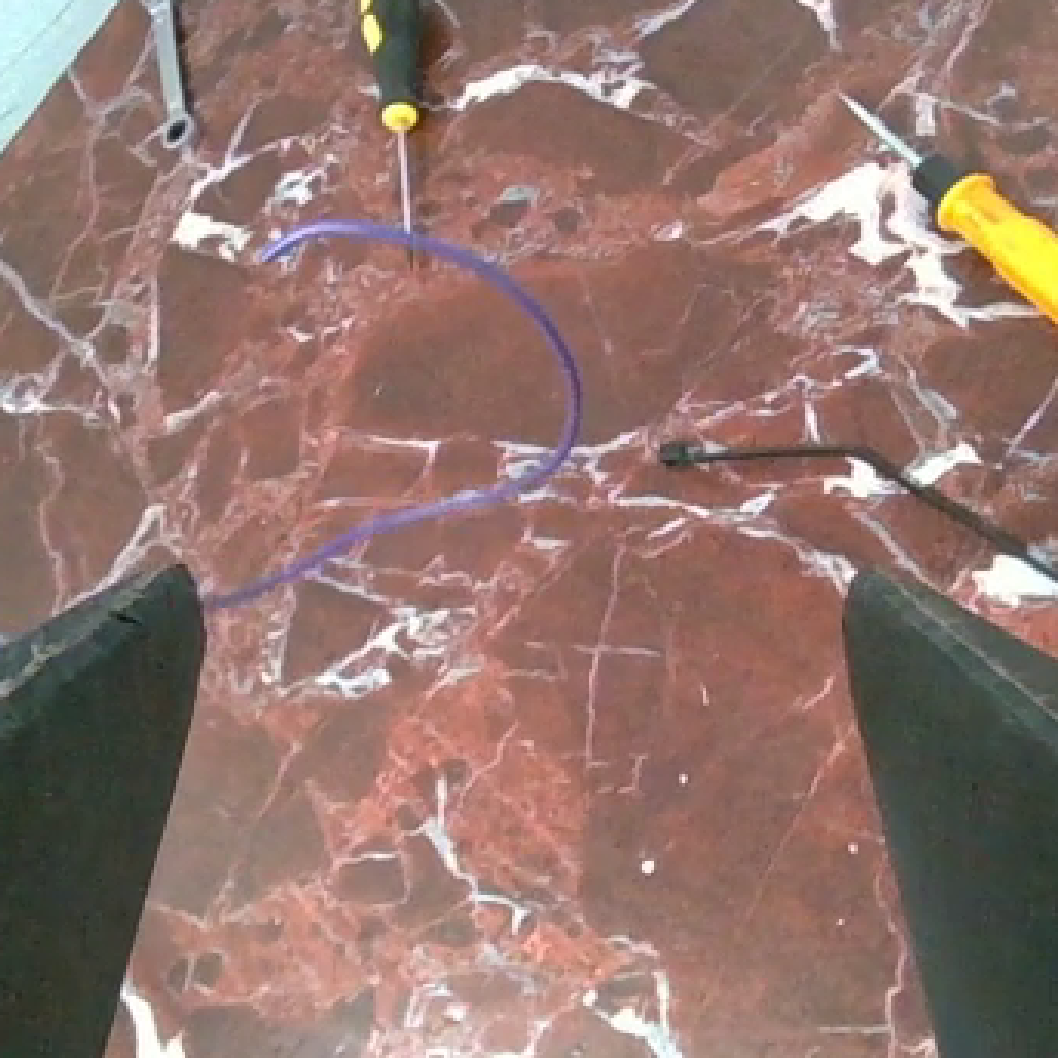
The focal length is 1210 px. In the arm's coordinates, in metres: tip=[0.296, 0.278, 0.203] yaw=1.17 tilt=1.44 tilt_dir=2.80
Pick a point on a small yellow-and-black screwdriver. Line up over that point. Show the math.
Small yellow-and-black screwdriver: at (387, 4)
Where the gripper would land: (859, 882)
Offset right in the picture ≈ -0.137 m
Offset up in the picture ≈ 0.360 m
Picture right, in the arm's axes = (cos(yaw), sin(yaw)) = (cos(1.17), sin(1.17)) = (0.390, 0.921)
Picture up, in the arm's axes = (-sin(yaw), cos(yaw)) = (-0.921, 0.390)
Move = offset right × picture right + offset up × picture up = -0.137 × (0.390, 0.921) + 0.360 × (-0.921, 0.390) = (-0.385, 0.014) m
Goal = tip + move = (0.296, 0.278) + (-0.385, 0.014) = (-0.089, 0.292) m
Length of the move = √((-0.385)² + 0.014²) = 0.385 m
Already lined up (within 0.02 m)? 0.385 ≥ 0.02, so no
